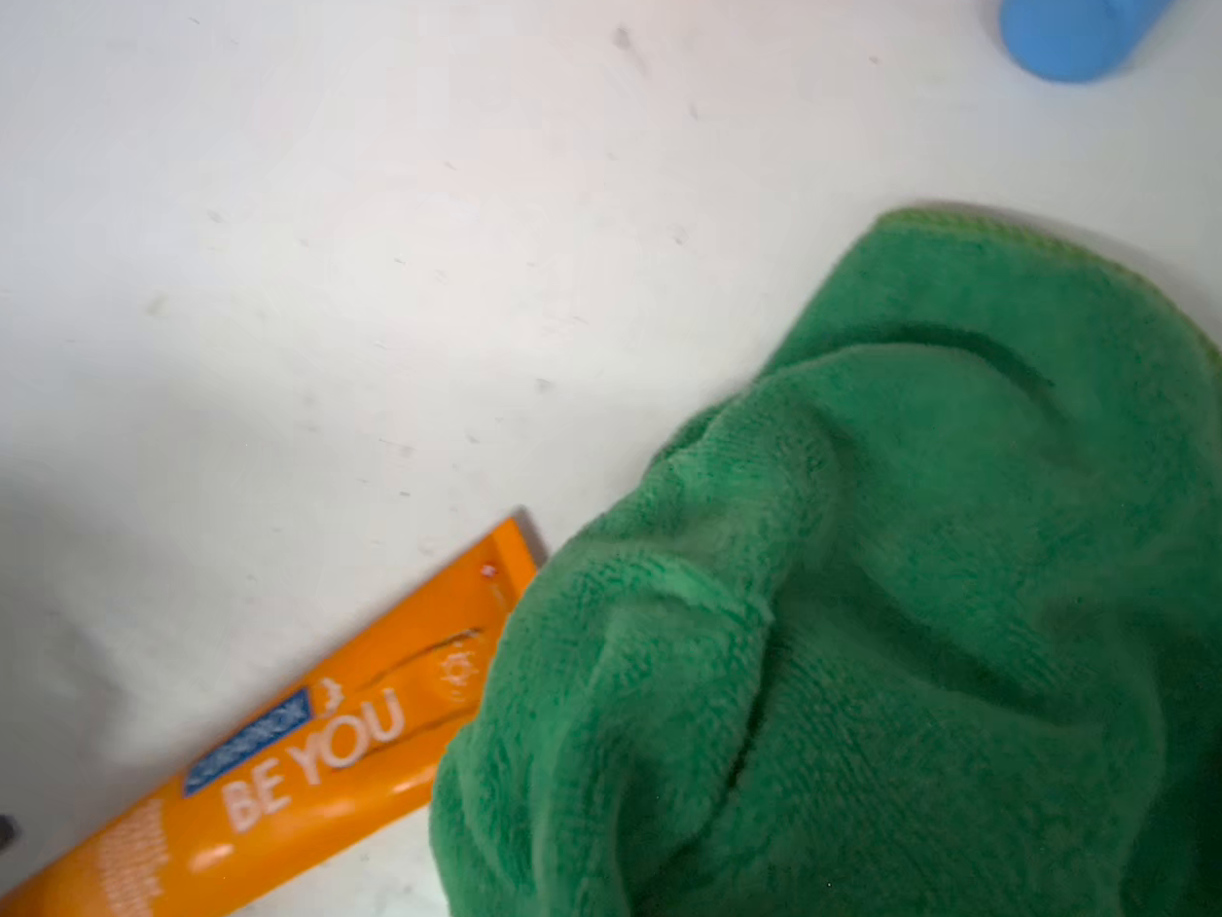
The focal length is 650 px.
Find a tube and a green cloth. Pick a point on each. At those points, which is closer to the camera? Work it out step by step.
Tube: pixel (328, 760), depth ≈ 13.9 cm
Green cloth: pixel (1003, 676), depth ≈ 9.1 cm
Compare the depths: 9.1 < 13.9
Closer to the camera: green cloth
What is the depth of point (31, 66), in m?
0.240
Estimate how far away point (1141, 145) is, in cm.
13.8
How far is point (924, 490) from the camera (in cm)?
10.3
